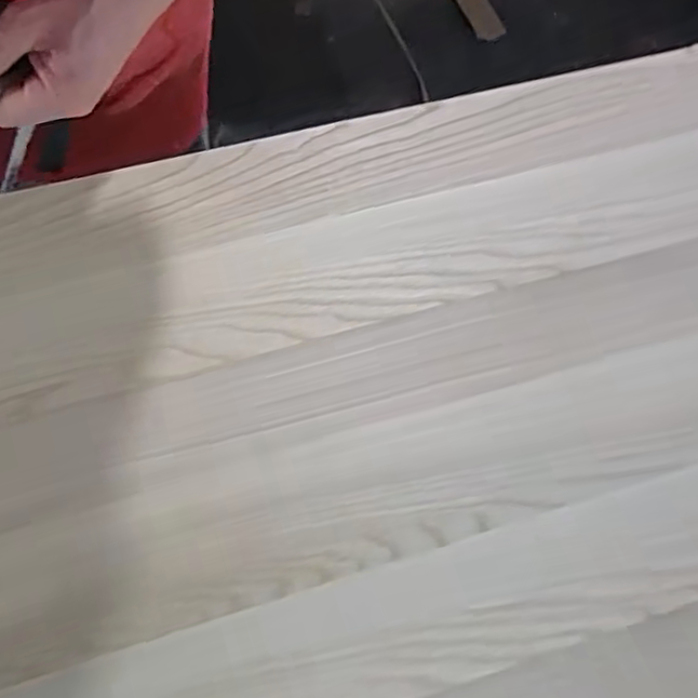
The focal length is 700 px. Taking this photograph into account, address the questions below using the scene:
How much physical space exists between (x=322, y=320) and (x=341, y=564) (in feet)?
0.66

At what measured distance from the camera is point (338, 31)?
1564 mm

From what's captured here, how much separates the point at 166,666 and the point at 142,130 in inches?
19.45

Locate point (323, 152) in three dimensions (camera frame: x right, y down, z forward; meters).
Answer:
(-0.030, -0.193, 0.667)

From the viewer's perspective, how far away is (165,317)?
58.6 centimetres

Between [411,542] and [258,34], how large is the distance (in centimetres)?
126.4

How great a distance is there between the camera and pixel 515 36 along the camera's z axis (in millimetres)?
1635

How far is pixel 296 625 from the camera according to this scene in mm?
577

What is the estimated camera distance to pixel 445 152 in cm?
71.2

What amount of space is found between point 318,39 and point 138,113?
1028 mm

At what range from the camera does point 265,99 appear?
1524mm

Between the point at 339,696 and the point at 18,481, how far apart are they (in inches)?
13.83

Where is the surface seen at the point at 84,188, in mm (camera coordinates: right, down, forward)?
(-239, -146, 581)

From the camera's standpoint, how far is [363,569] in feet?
1.98

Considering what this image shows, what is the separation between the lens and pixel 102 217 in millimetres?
586

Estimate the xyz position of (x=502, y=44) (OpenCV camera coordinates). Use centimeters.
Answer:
(33.1, -70.8, 165.2)

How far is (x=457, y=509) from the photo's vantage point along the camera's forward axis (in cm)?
65.2
